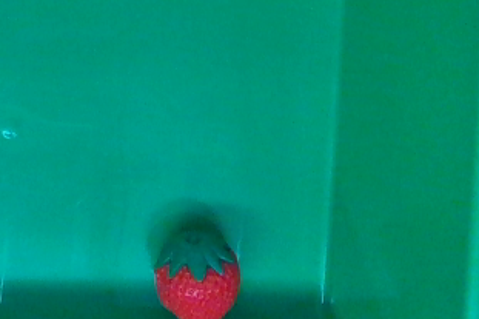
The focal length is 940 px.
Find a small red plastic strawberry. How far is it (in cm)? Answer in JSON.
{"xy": [197, 271], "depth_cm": 27.5}
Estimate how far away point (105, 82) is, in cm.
28.6
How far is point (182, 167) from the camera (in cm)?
29.0
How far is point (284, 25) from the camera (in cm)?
28.7
